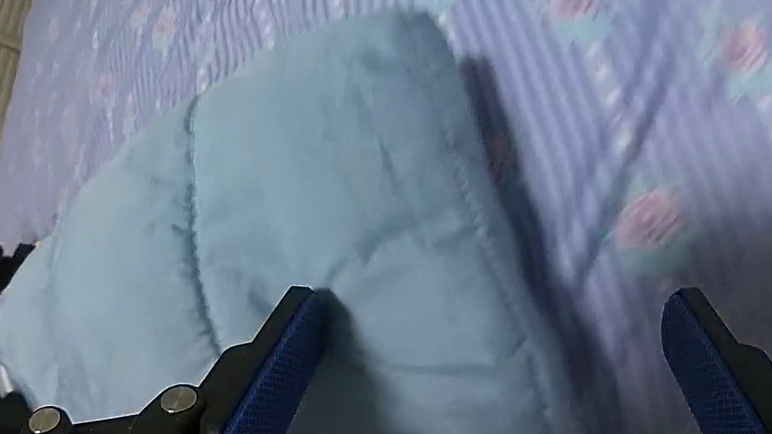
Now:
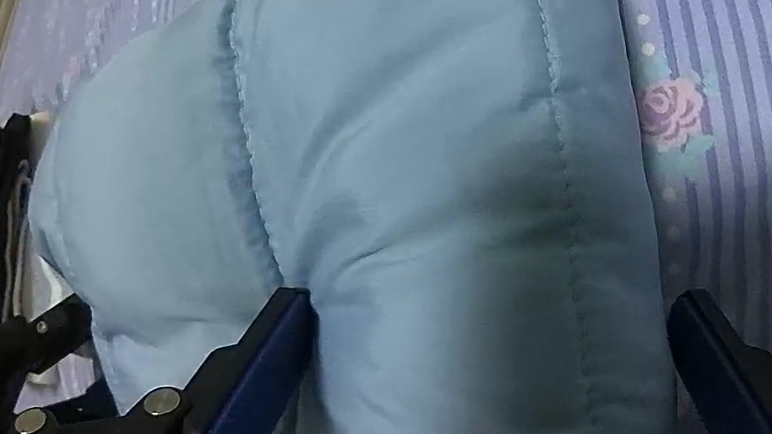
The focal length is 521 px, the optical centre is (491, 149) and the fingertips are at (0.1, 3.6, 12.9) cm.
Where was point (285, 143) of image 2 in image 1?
[242, 235]
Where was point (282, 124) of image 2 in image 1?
[240, 219]
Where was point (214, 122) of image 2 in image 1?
[186, 222]
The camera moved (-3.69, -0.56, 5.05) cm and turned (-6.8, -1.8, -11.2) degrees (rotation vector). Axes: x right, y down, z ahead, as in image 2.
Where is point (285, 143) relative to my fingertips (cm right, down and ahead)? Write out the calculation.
In image 1: (242, 235)
Lens distortion: too large to triangulate
Depth by eye ≈ 11.2 cm
Right of the camera ≈ -4.7 cm
Down from the camera ≈ -0.1 cm
Offset = (right, down, depth) − fingertips = (-4.7, -0.1, 11.2) − (0.1, 3.6, 12.9) = (-4.8, -3.7, -1.7) cm
Between the fingers? no
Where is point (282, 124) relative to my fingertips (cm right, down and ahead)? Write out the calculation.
In image 1: (240, 219)
Lens distortion: too large to triangulate
Depth by eye ≈ 11.3 cm
Right of the camera ≈ -4.8 cm
Down from the camera ≈ -0.6 cm
Offset = (right, down, depth) − fingertips = (-4.8, -0.6, 11.3) − (0.1, 3.6, 12.9) = (-4.9, -4.2, -1.6) cm
Between the fingers? no
